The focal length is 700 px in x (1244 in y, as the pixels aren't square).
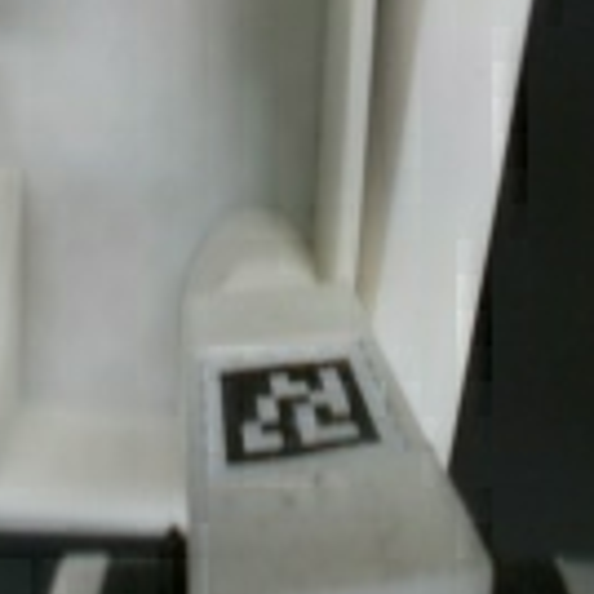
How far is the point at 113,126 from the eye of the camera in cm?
15.0

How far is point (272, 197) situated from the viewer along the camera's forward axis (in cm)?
15.9

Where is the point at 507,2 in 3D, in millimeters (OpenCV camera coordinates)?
(39, -31, 131)

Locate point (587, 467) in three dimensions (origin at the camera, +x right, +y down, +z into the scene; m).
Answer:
(0.075, 0.025, 0.186)

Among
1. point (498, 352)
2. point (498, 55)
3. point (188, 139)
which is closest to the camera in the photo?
point (498, 55)

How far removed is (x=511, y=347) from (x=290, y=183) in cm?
6.1

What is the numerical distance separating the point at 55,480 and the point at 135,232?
1.34 inches

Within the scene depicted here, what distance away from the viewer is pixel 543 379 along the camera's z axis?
0.179 meters

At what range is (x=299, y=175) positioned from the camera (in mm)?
159

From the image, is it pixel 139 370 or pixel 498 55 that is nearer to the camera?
pixel 498 55

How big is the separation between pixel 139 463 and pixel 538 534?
10.4 centimetres

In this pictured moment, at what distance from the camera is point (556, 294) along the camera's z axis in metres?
0.175

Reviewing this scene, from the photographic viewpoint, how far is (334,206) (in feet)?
0.460

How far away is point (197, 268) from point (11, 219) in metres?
0.039

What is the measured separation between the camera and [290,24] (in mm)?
152

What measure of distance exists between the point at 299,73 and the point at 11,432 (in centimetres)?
7.6

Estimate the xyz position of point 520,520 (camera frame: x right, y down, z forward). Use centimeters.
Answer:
(5.8, 3.3, 18.5)

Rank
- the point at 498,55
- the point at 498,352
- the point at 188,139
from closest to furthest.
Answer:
the point at 498,55 → the point at 188,139 → the point at 498,352

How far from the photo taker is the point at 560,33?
16.3 centimetres

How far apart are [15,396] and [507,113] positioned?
10.8cm

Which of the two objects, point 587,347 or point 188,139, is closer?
point 188,139

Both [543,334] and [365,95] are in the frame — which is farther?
[543,334]

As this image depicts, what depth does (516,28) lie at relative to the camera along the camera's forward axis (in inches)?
5.19
